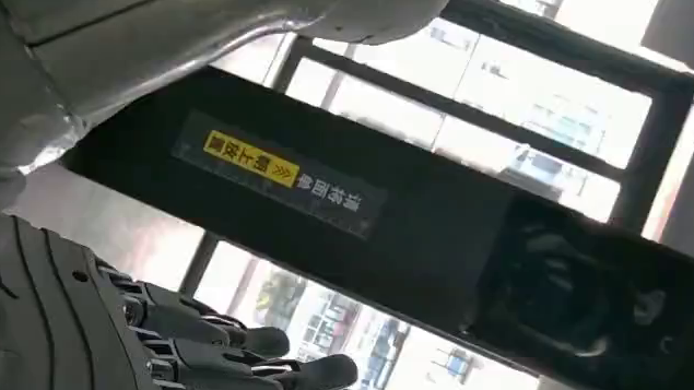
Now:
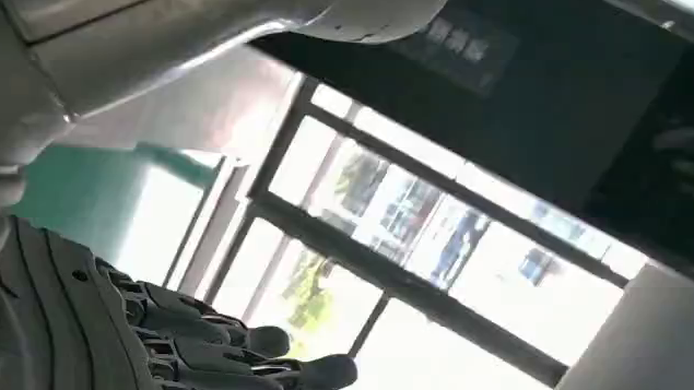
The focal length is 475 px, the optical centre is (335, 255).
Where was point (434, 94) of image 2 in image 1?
[322, 238]
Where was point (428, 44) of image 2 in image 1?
[313, 198]
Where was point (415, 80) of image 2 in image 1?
[305, 227]
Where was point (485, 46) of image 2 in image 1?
[360, 198]
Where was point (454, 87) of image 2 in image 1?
[338, 232]
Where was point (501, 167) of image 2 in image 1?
[386, 297]
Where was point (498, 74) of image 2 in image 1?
[374, 220]
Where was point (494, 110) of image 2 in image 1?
[374, 249]
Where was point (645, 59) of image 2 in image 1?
[486, 203]
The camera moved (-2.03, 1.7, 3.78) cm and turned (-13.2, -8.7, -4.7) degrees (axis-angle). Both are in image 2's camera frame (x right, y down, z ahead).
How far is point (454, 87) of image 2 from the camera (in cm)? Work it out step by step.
Match in image 1: (338, 232)
Lens distortion: small
Without the rotation = (338, 232) rotated by (13.2, 8.7, 4.7) degrees = (419, 121)
Shift in x = 419 - 454 = -35 px
Pixels from centre = 419 - 335 = 84 px
Depth = (focal length * move right - pixels from centre * move ahead) / shift = (475 * (-2.03) - 84 * 3.78) / (-35) = (-964.25 - 317.52) / (-35) = -1281.77 / (-35) = 36.6 cm
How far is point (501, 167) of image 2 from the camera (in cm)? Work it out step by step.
Match in image 1: (386, 297)
Lens distortion: small
Without the rotation = (386, 297) rotated by (13.2, 8.7, 4.7) degrees = (462, 194)
Shift in x = 462 - 501 = -39 px
Pixels from centre = 462 - 335 = 127 px
Depth = (focal length * move right - pixels from centre * move ahead) / shift = (475 * (-2.03) - 127 * 3.78) / (-39) = (-964.25 - 480.06) / (-39) = -1444.31 / (-39) = 37.0 cm
